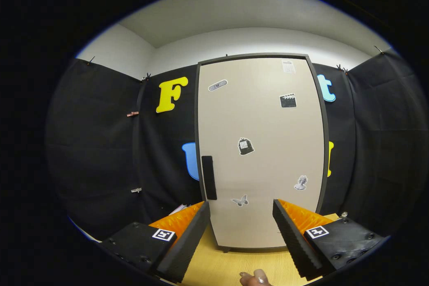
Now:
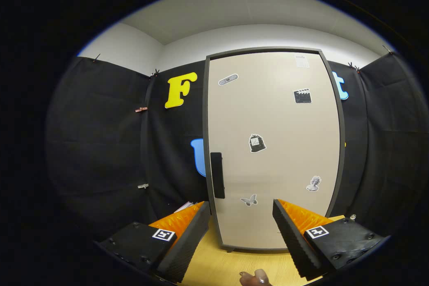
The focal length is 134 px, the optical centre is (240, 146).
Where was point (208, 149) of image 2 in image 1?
[199, 153]
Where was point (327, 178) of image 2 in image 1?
[313, 177]
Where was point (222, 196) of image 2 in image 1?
[215, 198]
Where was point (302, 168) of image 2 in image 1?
[289, 169]
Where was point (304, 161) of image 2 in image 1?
[291, 162]
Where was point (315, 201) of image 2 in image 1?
[305, 199]
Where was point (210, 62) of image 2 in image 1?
[201, 67]
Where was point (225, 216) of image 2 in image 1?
[218, 217]
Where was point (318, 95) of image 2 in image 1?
[303, 99]
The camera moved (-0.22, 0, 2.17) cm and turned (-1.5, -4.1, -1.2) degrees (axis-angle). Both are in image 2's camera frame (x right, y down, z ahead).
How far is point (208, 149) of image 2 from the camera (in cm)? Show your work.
In image 1: (199, 153)
Lens distortion: small
Corrected for the turn = (199, 153) rotated by (1.5, 4.1, 1.2) degrees = (209, 149)
Parallax in x = 209 − 208 = 1 px, too small to triangulate
Estimated depth ≈ 37.9 cm
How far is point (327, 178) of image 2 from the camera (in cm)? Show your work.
In image 1: (313, 177)
Lens distortion: too large to triangulate
Estimated depth ≈ 29.6 cm
